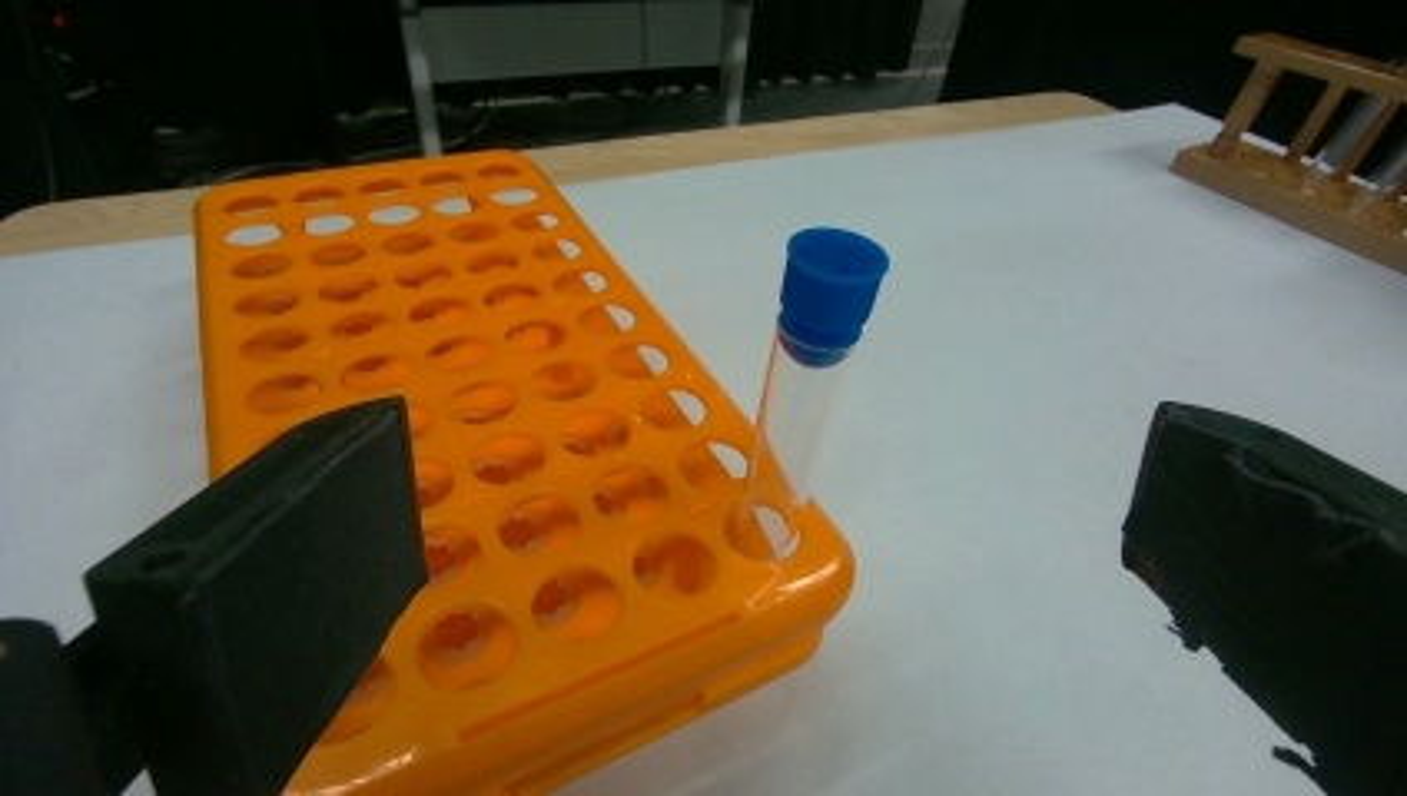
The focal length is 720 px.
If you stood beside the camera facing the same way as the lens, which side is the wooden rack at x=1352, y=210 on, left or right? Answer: right
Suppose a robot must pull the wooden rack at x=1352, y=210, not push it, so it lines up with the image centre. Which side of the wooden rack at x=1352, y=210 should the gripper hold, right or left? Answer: left
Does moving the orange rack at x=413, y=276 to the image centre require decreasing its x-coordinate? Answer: no
